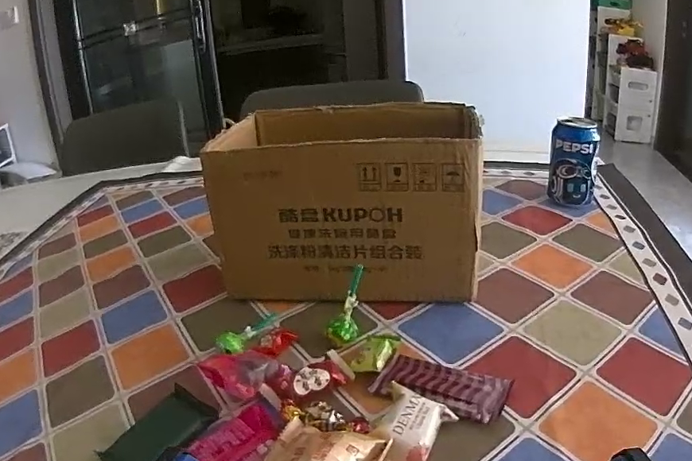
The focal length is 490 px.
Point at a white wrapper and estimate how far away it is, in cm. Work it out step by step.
Location: (417, 434)
Edges: (378, 423), (432, 447)
Size in pixels = √((432 − 378)² + (447 − 423)²) = 59 px
Physical size ≈ 3.6 cm
Distance from the camera = focal length × physical size ÷ size in pixels = 490 × 3.6 ÷ 59 = 29.9 cm
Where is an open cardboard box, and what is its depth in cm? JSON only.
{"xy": [349, 219], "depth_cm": 39.1}
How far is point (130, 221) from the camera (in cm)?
65.5
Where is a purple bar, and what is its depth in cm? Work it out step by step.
Location: (445, 390)
Edges: (379, 373), (506, 404)
Size in pixels = √((506 − 379)² + (404 − 373)²) = 131 px
Physical size ≈ 9.5 cm
Distance from the camera = focal length × physical size ÷ size in pixels = 490 × 9.5 ÷ 131 = 35.5 cm
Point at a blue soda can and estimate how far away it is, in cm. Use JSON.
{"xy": [573, 164], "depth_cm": 57.3}
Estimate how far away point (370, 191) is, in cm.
37.5
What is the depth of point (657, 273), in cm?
47.0
